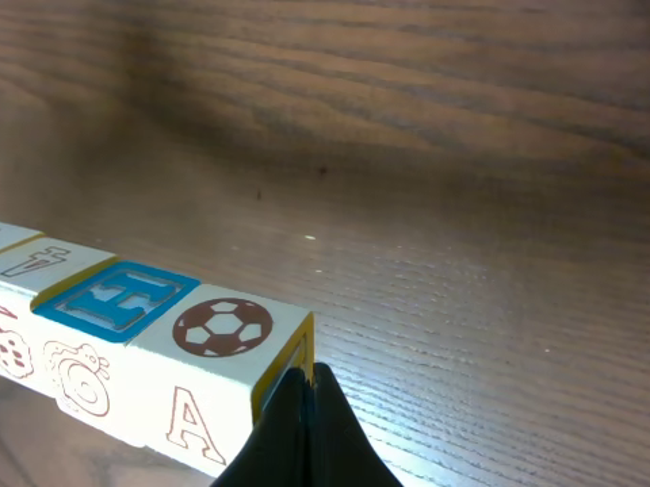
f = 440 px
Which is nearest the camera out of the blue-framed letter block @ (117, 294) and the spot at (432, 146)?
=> the blue-framed letter block @ (117, 294)
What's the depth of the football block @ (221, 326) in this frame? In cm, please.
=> about 10.1 cm
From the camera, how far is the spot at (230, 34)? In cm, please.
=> about 25.3 cm
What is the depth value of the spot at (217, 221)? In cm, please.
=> about 24.5 cm
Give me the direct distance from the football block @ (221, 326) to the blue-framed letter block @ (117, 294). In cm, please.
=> about 3.3 cm
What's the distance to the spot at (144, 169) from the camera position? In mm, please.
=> about 265 mm
